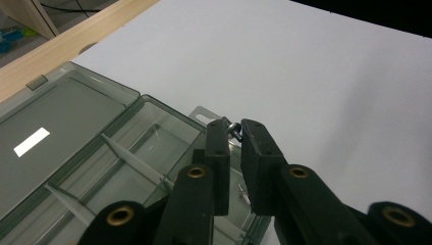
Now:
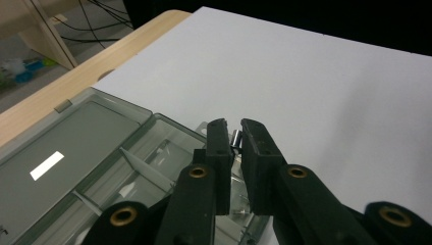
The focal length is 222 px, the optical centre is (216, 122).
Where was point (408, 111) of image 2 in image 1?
[418, 101]
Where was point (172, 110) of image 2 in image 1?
[163, 91]
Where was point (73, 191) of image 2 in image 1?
[46, 184]
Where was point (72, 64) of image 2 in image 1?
[55, 35]
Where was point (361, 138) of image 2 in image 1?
[368, 128]
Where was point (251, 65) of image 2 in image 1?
[251, 44]
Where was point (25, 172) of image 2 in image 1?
out of view
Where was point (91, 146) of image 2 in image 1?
[69, 129]
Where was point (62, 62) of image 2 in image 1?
[43, 33]
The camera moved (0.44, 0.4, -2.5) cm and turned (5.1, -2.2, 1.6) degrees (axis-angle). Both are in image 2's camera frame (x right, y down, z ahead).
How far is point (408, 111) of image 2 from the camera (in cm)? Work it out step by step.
In image 1: (418, 101)
Lens distortion: small
Corrected for the turn = (418, 101) rotated by (-5.1, 2.2, -1.6) degrees = (433, 114)
Parallax in x = 433 − 408 = 25 px
Pixels from centre = 433 − 216 = 217 px
Depth = (focal length × move right − pixels from centre × move ahead) / parallax = (222 × 0.44 − 217 × (-2.5)) / 25 = (97.68 − (-542.5)) / 25 = 640.18 / 25 = 25.6 cm
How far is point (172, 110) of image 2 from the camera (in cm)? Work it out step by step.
In image 1: (163, 91)
Lens distortion: small
Corrected for the turn = (163, 91) rotated by (-5.1, 2.2, -1.6) degrees = (172, 112)
Parallax in y = 112 − 110 = 2 px, too small to triangulate
Depth ≈ 27.8 cm
